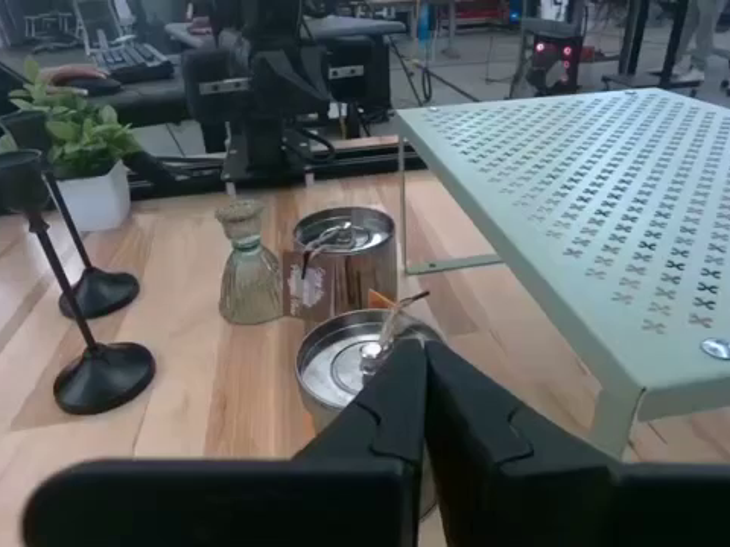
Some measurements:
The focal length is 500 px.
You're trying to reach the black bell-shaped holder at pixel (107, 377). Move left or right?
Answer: left
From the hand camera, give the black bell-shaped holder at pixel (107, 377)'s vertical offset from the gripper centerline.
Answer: down 13.2 cm
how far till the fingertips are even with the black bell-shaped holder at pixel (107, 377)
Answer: 20.2 cm
